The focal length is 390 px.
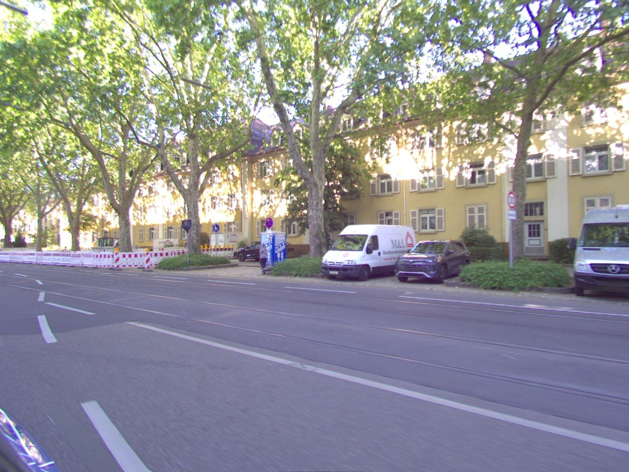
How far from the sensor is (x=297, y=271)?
18.5 metres

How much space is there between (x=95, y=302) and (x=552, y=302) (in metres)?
12.5

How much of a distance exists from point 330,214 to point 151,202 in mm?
33139

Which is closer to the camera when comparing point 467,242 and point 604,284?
point 604,284

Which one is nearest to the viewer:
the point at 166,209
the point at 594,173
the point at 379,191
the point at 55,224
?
the point at 594,173

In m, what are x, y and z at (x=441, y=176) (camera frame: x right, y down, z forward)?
(9.00, -4.09, 27.61)

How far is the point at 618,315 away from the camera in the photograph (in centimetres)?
785

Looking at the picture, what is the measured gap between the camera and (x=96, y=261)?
1111 inches

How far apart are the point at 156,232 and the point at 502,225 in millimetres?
42167

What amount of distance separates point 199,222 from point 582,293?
22.3 metres

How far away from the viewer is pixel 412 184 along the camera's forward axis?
28.9 metres

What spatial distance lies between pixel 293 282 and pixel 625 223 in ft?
38.8

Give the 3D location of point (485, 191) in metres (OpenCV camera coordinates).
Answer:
(11.33, -2.87, 25.63)

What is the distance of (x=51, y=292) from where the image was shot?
45.3ft

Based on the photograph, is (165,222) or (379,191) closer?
(379,191)

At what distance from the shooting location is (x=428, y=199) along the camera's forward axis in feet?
92.6

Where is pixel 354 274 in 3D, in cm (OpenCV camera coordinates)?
(163, 149, 1579)

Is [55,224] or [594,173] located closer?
[594,173]

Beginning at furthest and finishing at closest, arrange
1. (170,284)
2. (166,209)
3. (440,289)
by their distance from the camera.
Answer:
(166,209) → (170,284) → (440,289)

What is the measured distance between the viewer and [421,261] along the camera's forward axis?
14485mm

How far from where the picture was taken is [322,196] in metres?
20.1

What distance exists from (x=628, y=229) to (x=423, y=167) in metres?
17.5

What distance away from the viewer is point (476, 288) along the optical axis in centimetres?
1296
